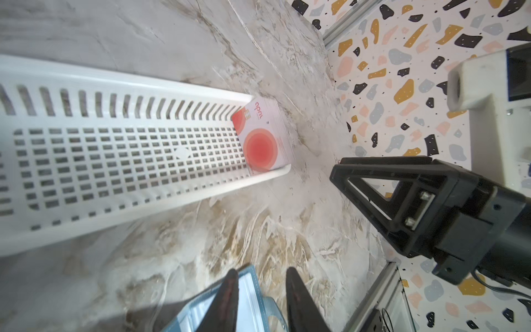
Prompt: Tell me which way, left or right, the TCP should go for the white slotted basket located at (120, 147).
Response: left

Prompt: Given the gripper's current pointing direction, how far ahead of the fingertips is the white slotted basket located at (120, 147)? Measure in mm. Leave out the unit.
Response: 105

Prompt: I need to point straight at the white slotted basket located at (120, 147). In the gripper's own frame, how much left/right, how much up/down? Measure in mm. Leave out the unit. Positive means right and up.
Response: [-129, 32]

